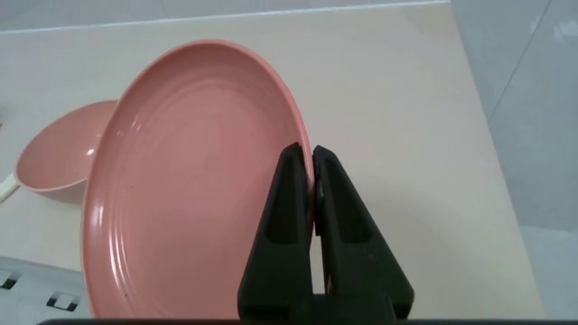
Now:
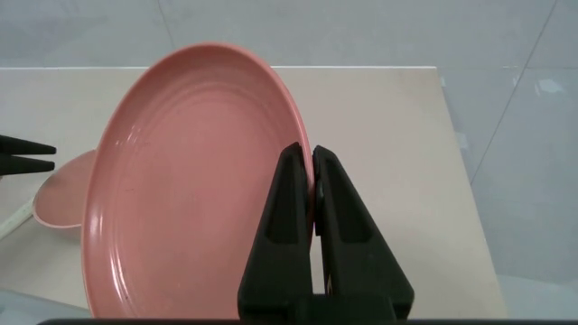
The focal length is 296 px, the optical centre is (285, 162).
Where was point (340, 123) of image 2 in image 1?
[343, 68]
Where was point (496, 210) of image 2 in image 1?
[510, 160]
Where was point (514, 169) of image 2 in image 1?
[532, 114]
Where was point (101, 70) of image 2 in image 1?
[85, 29]
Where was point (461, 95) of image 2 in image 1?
[478, 32]
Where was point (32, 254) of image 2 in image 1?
[26, 220]
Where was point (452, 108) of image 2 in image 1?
[467, 49]
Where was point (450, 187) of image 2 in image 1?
[466, 130]
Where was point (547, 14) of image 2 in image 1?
out of view
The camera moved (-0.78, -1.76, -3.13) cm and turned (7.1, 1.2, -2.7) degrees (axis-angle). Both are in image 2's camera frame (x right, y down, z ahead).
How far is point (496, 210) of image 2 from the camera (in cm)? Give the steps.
In image 1: (510, 160)
Lens distortion: small
Without the rotation = (510, 160) rotated by (-7.1, -1.2, 2.7) degrees = (501, 207)
Shift in x = 501 - 496 = 5 px, too small to triangulate
Depth ≈ 83.8 cm
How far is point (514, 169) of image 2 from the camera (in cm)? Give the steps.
In image 1: (532, 114)
Lens distortion: too large to triangulate
Depth ≈ 73.1 cm
